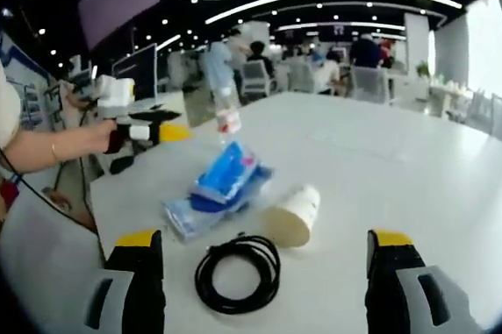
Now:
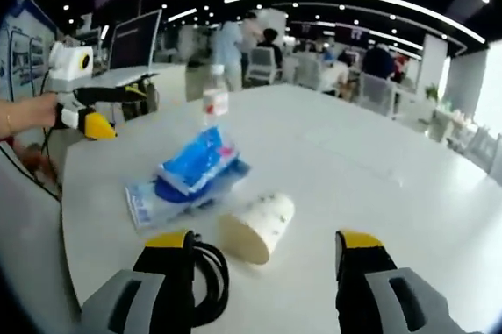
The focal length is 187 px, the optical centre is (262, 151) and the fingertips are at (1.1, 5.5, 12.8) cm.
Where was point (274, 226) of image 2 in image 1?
[310, 211]
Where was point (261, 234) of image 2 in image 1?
[303, 218]
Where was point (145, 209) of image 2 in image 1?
[187, 222]
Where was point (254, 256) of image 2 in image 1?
[298, 238]
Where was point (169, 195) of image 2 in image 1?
[206, 207]
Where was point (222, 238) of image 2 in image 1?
[267, 229]
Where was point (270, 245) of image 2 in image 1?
[309, 227]
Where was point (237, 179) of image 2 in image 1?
[263, 182]
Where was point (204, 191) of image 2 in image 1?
[237, 197]
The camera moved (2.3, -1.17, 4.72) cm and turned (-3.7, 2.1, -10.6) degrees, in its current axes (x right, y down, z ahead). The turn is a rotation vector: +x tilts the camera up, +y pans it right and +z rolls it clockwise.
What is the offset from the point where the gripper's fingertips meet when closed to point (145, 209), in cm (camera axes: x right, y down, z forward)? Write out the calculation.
Same point in image 1: (187, 222)
Lens distortion: too large to triangulate
Estimated depth ≈ 22.7 cm
Right of the camera ≈ -17.4 cm
Down from the camera ≈ 8.5 cm
Offset = (right, down, depth) − fingertips = (-17.4, 8.5, 22.7) − (1.1, 5.5, 12.8) = (-18.5, 3.0, 9.9) cm
Between the fingers? no
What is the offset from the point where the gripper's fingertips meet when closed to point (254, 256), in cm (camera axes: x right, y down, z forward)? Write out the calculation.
Same point in image 1: (298, 238)
Lens distortion: too large to triangulate
Estimated depth ≈ 18.6 cm
Right of the camera ≈ -1.0 cm
Down from the camera ≈ 11.8 cm
Offset = (right, down, depth) − fingertips = (-1.0, 11.8, 18.6) − (1.1, 5.5, 12.8) = (-2.1, 6.3, 5.8) cm
Between the fingers? no
